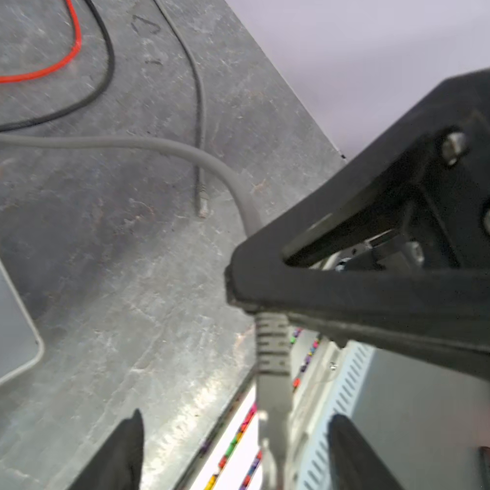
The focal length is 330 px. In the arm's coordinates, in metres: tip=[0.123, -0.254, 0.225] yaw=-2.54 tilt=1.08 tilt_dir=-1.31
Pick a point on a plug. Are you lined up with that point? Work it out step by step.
Plug: at (276, 459)
Spot straight below the gripper: (225, 441)
Error right in the image ≈ -0.001 m
Error up in the image ≈ -0.004 m
Image right, in the arm's axes = (cos(yaw), sin(yaw)) = (cos(-2.54), sin(-2.54)) = (-0.824, -0.566)
Image up, in the arm's axes = (-sin(yaw), cos(yaw)) = (0.566, -0.824)
Move = error right × image right + error up × image up = -0.001 × (-0.824, -0.566) + (-0.004) × (0.566, -0.824) = (-0.001, 0.004) m
Goal = tip + move = (0.123, -0.254) + (-0.001, 0.004) = (0.122, -0.250) m
Distance to move = √((-0.001)² + 0.004²) = 0.004 m
Lined up (within 0.02 m)? 0.004 < 0.02, so yes
